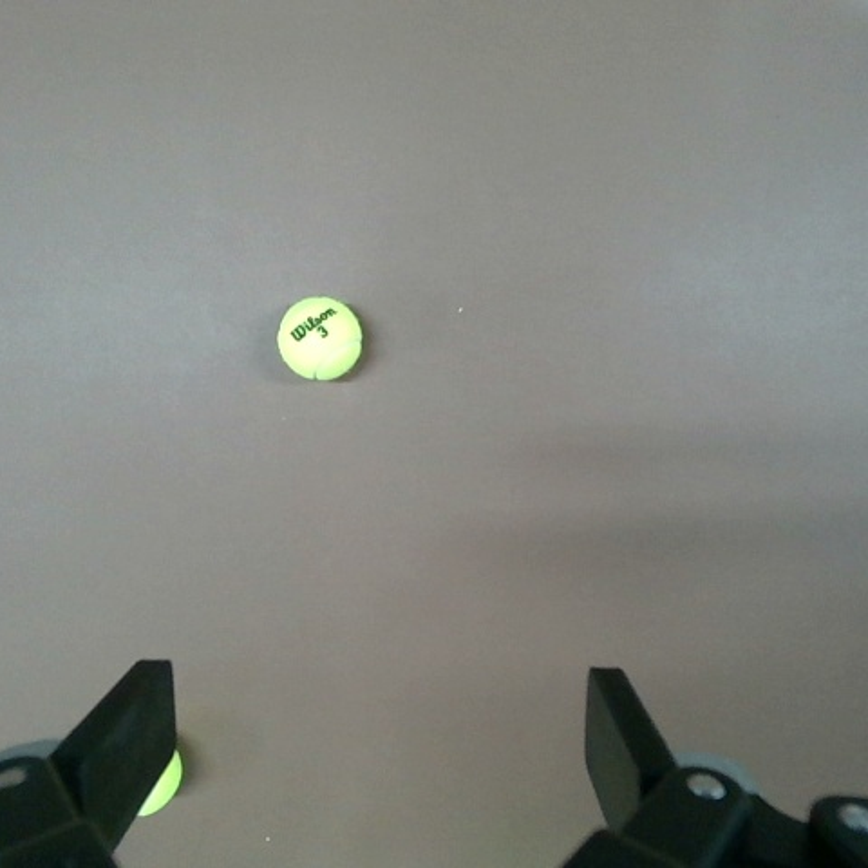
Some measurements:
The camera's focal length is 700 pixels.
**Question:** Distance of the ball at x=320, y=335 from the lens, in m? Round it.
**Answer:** 0.56 metres.

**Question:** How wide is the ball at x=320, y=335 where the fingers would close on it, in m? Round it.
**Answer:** 0.07 metres.

